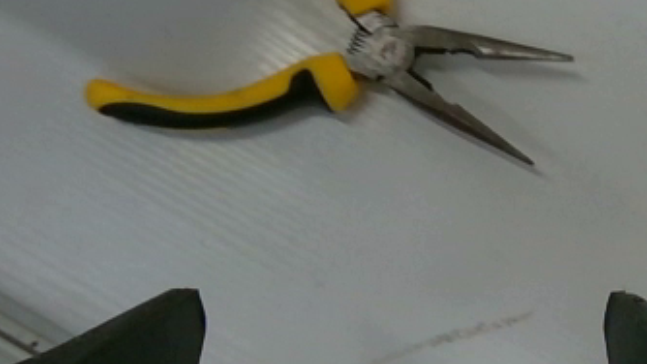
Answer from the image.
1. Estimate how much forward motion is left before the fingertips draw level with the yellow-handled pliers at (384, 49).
11.6 cm
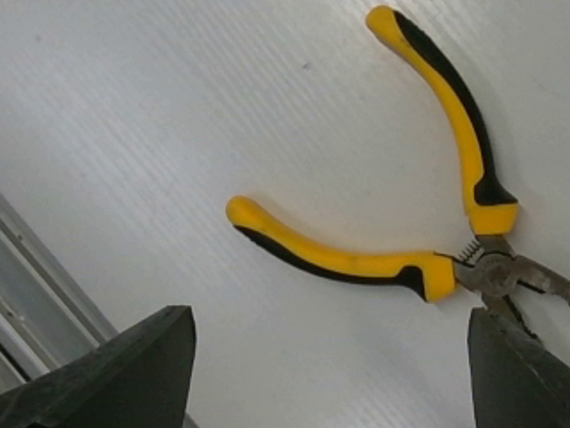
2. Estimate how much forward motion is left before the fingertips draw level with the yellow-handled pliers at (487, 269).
7.0 cm
